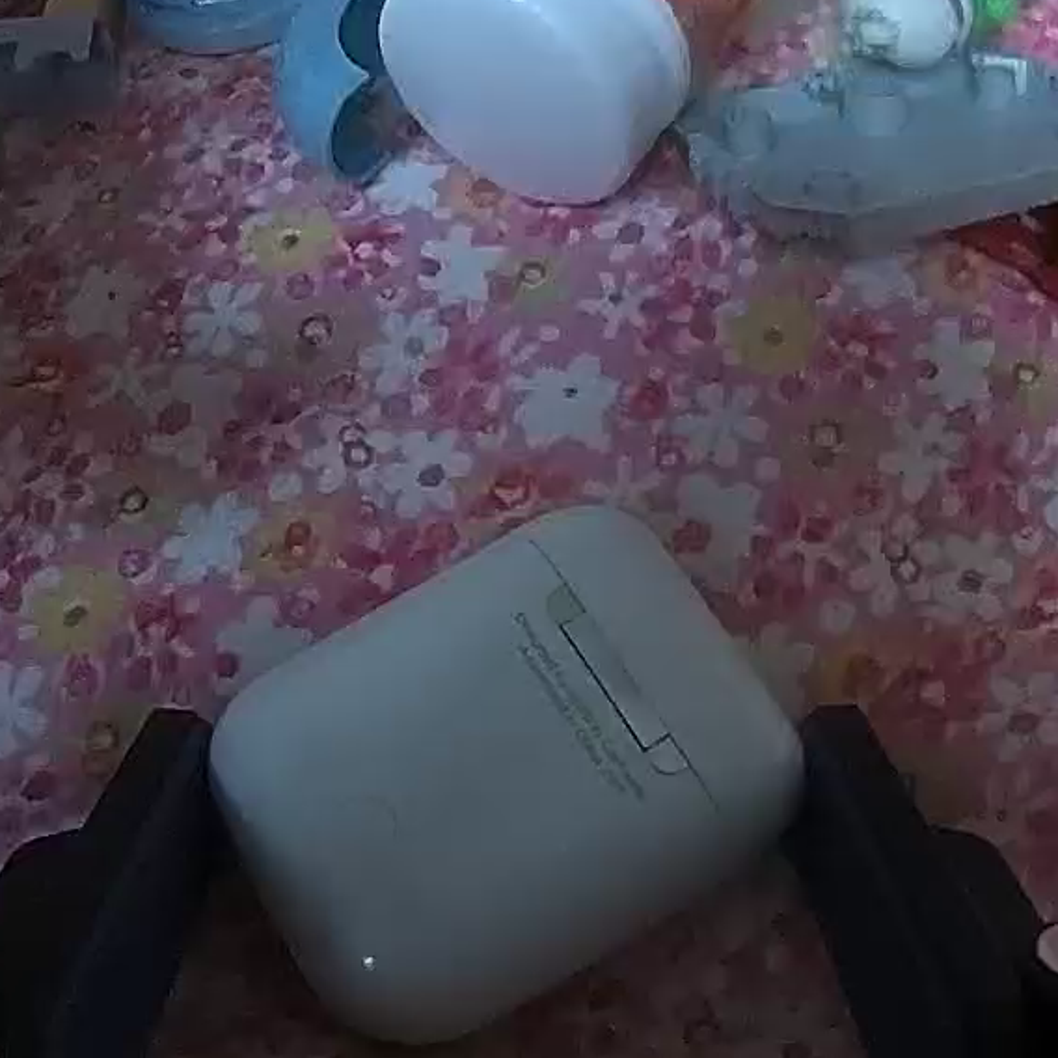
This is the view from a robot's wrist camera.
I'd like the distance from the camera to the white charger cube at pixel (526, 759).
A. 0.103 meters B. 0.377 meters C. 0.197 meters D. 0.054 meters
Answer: A
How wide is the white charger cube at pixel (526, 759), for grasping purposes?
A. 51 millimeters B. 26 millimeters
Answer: A
